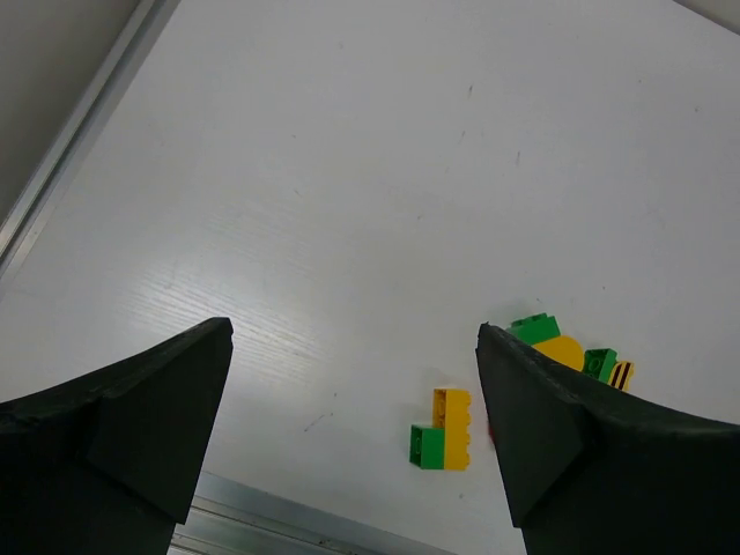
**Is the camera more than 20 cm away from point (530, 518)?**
no

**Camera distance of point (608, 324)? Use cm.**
Somewhere near 45.2 cm.

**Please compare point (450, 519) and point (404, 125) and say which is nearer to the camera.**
Looks like point (450, 519).

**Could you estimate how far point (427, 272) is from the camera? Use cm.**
Estimated at 42.3 cm.

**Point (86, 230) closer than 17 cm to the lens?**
no

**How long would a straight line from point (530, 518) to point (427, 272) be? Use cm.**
Close to 33.0 cm.

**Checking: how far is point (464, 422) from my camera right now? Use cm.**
About 36.9 cm.

